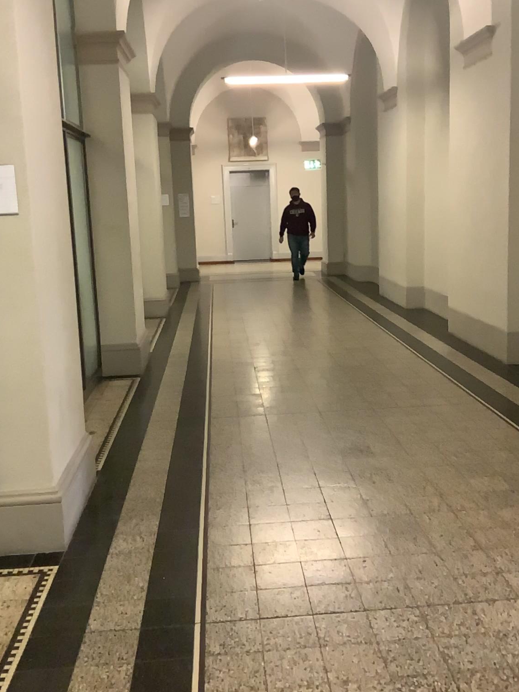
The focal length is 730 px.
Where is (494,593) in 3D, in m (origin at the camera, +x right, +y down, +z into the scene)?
(0.91, 0.96, 2.88)

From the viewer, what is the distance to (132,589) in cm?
302

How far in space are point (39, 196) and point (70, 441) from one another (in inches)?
50.0

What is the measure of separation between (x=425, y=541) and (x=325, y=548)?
0.45 metres

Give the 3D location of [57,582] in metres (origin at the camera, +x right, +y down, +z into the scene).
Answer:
(-0.84, 0.98, 3.12)

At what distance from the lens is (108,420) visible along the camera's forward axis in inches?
185

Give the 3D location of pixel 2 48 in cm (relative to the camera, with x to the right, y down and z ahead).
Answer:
(-107, -123, 300)

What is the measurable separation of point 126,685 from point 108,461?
2106 mm

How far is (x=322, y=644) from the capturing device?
2.62m

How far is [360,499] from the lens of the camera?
3.81 m

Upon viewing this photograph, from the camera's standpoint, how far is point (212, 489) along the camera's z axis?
13.2 feet

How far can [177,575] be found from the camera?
3.11m

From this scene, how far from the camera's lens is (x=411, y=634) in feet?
8.70

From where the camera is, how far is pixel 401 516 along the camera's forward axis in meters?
3.58

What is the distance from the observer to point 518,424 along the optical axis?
4797mm
